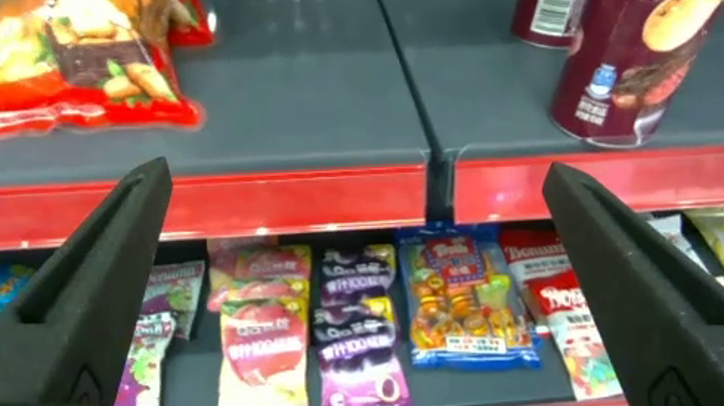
Distance of the spot at pixel [24, 99] relative to the spot at pixel [355, 28]? I need it in cm. Answer in JSON.
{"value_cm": 26.9}
Tell me the distance from the viewpoint to the spot at pixel [445, 366]. I need it in cm. Answer in JSON.
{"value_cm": 62.7}
delta depth the spot at pixel [269, 102] vs the spot at pixel [312, 157]? I need it in cm. Answer in JSON.
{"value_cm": 4.6}
Measure how far the spot at pixel [683, 2] and the spot at pixel [269, 102] are from each other. I need it in cm. Answer in JSON.
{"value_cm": 25.0}
Find the depth of the spot at pixel [683, 2]. I need it in cm. Answer in JSON.
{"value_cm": 26.4}
Which is closest to the camera between the spot at pixel [24, 99] and the spot at pixel [355, 28]? Answer in JSON.
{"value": "spot at pixel [24, 99]"}
